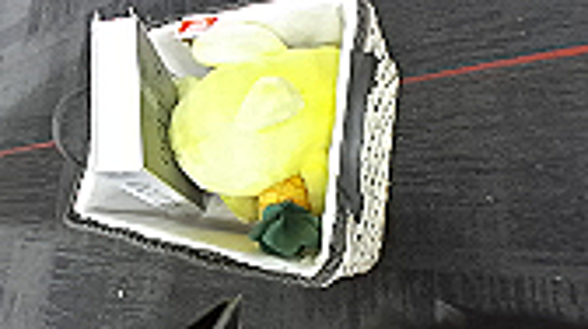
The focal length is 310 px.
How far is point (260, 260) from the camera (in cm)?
27.7
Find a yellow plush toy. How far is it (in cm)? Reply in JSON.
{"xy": [253, 117], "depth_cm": 28.8}
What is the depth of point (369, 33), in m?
0.29
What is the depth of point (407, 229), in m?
0.38
